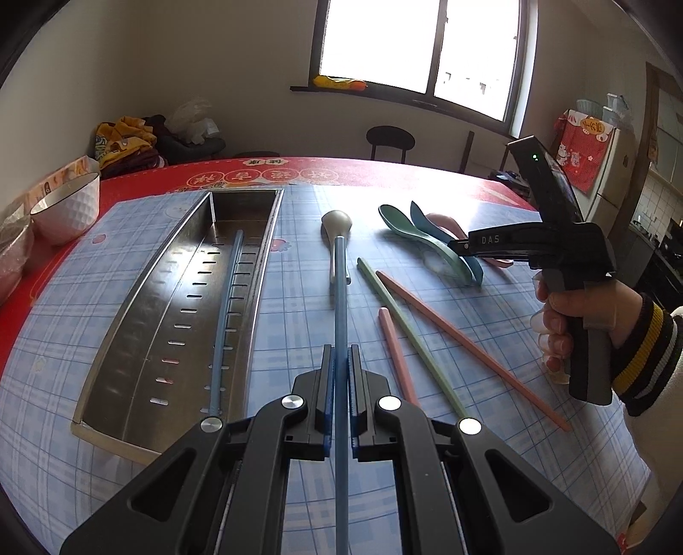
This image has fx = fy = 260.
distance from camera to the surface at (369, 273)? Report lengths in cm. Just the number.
23.6
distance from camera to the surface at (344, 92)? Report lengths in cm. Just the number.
101.2
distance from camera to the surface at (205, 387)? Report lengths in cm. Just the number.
14.0
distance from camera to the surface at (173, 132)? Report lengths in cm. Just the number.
76.7
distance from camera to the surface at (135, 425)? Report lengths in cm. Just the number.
10.6
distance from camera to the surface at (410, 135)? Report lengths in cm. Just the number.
111.8
